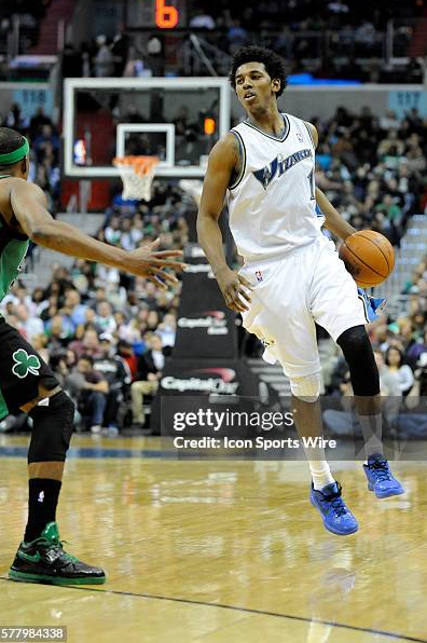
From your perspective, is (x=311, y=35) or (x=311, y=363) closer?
(x=311, y=363)

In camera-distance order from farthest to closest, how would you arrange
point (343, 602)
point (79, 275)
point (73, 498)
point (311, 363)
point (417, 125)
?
point (417, 125) > point (79, 275) > point (73, 498) > point (311, 363) > point (343, 602)

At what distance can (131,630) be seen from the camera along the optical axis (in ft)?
11.2

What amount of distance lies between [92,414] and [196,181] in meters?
3.43

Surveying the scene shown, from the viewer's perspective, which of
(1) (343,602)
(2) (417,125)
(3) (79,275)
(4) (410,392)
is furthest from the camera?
(2) (417,125)

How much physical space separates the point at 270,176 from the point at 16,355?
178 centimetres

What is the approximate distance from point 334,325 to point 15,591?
2.07 m

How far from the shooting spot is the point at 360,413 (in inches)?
210

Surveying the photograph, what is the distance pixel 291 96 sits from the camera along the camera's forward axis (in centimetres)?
2319

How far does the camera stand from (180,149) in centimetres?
1332

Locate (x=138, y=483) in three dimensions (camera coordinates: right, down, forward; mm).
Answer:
(-568, 1229, 7530)

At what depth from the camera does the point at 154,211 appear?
18460 millimetres

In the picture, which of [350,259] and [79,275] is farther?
[79,275]

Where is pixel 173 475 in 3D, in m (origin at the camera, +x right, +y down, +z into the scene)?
(-0.33, 1.26, 8.15)

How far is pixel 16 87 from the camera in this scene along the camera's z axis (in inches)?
946

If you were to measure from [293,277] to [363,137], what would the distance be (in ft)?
53.2

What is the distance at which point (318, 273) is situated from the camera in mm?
5211

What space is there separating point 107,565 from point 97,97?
10.2 meters

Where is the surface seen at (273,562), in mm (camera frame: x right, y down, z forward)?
(276, 1113, 4594)

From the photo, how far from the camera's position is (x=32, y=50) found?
24.3 meters

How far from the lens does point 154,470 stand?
27.9 ft

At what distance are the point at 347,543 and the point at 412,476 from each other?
9.84 feet

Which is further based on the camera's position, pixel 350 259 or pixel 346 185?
pixel 346 185
